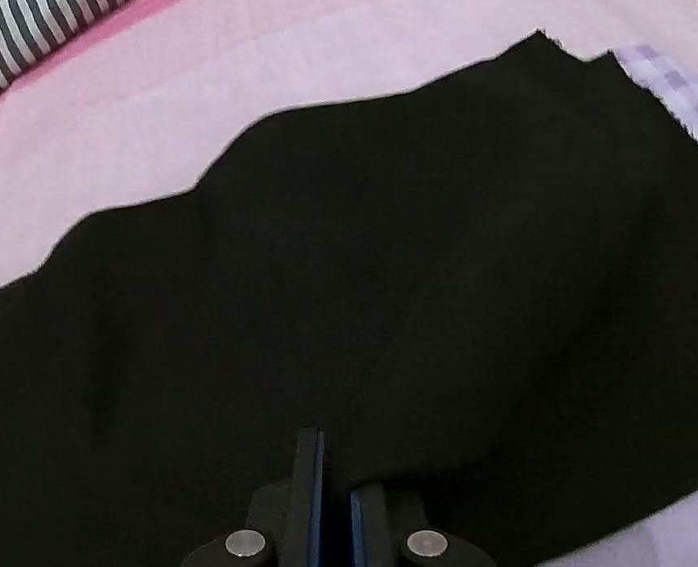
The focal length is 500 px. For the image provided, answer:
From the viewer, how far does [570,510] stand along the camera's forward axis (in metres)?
0.131

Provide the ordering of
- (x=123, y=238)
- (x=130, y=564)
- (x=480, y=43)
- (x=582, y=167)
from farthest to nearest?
(x=480, y=43)
(x=123, y=238)
(x=582, y=167)
(x=130, y=564)

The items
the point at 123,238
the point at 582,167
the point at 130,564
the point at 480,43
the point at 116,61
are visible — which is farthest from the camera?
the point at 116,61

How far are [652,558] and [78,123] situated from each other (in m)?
0.396

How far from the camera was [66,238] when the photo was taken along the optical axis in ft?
0.698

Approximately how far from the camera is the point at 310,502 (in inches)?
3.47

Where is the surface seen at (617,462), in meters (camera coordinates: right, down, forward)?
(0.084, 0.054, 0.133)

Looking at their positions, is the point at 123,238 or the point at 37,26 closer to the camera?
the point at 123,238

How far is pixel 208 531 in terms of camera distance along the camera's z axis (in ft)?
0.479

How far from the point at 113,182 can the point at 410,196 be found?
0.173 meters

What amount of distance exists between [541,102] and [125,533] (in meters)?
0.244

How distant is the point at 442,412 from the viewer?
0.422ft

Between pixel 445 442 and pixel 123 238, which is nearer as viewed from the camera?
pixel 445 442

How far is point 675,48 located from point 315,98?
0.828ft

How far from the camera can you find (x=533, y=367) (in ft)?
0.464

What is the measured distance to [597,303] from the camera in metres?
0.152

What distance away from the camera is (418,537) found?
78 millimetres

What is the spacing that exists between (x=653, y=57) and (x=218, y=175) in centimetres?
24.0

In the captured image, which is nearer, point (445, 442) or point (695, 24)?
point (445, 442)

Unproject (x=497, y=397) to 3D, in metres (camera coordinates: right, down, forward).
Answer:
(0.042, 0.032, 0.135)

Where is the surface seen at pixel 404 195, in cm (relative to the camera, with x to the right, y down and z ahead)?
(2.2, -3.4, 19.2)

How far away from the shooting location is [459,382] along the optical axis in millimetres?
134

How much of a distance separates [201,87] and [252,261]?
15.8cm
